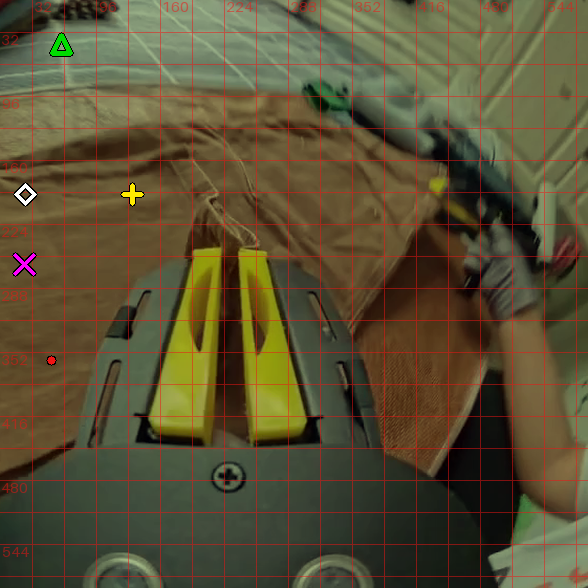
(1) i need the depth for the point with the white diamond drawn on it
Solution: 11.4 inches
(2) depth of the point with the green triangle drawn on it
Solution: 18.5 inches
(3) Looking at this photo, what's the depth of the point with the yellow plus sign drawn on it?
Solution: 15.5 inches
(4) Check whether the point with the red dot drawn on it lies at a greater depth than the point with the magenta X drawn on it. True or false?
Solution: False
